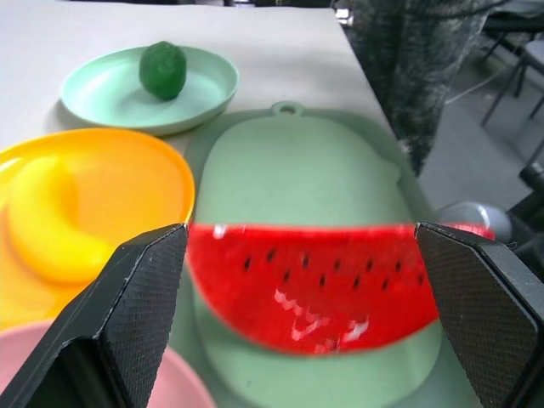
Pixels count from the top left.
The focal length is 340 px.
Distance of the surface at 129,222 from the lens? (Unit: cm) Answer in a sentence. From where the picture was taken, the surface at 129,222 is about 25.9 cm away.
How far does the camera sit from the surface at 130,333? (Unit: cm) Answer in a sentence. The surface at 130,333 has a depth from the camera of 6.5 cm.
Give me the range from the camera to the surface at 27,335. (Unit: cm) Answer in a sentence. Relative to the camera, the surface at 27,335 sits at a depth of 18.2 cm.
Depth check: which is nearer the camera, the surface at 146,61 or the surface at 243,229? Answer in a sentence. Between the surface at 146,61 and the surface at 243,229, the one that comes first in depth is the surface at 243,229.
